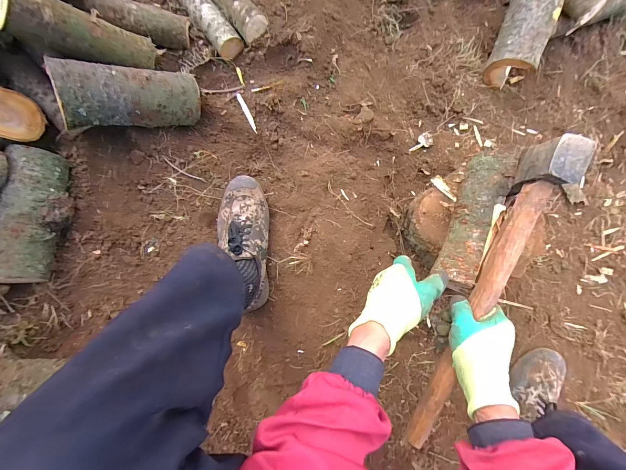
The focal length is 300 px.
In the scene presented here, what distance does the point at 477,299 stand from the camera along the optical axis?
43.2 centimetres

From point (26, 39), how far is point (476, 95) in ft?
3.182

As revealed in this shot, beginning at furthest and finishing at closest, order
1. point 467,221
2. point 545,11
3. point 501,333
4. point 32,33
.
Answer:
point 545,11
point 32,33
point 467,221
point 501,333

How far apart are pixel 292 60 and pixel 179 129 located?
30.7cm

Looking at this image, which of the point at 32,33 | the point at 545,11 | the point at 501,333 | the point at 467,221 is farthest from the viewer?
the point at 545,11

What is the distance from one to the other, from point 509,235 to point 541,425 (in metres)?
0.370

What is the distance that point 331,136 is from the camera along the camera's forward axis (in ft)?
2.148

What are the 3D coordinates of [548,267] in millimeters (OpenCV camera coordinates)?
(591, 82, 742)

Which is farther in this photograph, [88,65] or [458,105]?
[458,105]

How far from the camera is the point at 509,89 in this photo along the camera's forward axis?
2.588ft

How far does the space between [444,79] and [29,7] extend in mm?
840

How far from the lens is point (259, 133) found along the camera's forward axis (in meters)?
0.676

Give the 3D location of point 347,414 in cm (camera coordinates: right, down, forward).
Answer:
(3.3, 17.0, 28.1)

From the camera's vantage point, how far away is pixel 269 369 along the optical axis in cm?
63.3

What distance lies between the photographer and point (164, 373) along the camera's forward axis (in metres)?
0.256

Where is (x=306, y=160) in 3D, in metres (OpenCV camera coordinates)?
(-0.013, -0.162, 0.647)

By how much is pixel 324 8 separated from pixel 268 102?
0.265m

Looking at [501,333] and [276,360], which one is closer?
[501,333]

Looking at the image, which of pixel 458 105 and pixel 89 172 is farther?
pixel 458 105

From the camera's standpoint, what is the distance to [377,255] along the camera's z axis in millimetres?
616

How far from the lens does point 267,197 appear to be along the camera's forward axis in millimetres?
656

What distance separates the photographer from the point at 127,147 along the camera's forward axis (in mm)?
677

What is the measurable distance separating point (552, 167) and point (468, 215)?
0.126 meters
